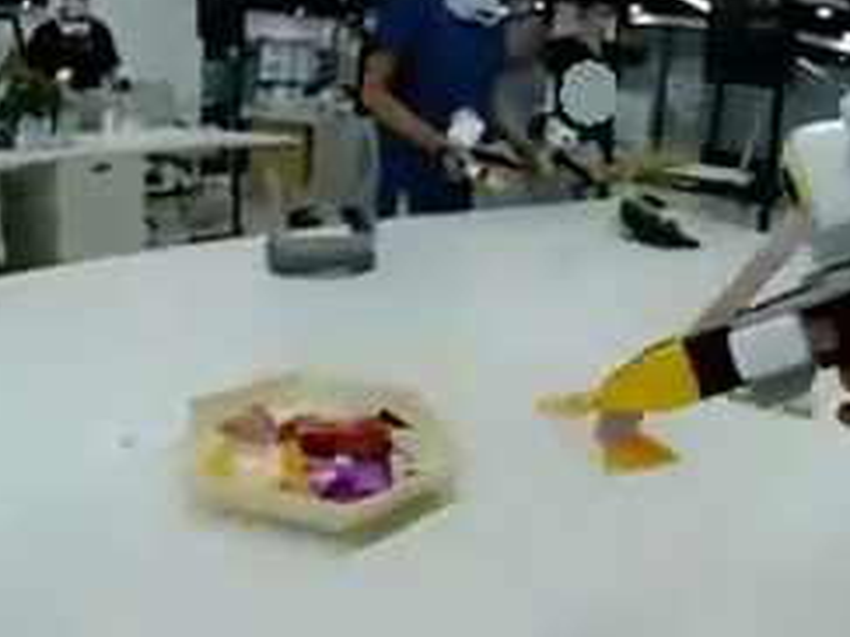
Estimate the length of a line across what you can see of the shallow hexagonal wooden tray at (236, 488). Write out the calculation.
Actual span: about 20.3 cm
Edge pixels: (189, 431), (455, 478)
Apparent span = sqrt((455 - 189)^2 + (478 - 431)^2) = 270 px
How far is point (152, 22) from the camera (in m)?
5.222
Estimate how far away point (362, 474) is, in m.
0.516
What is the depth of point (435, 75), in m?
1.680
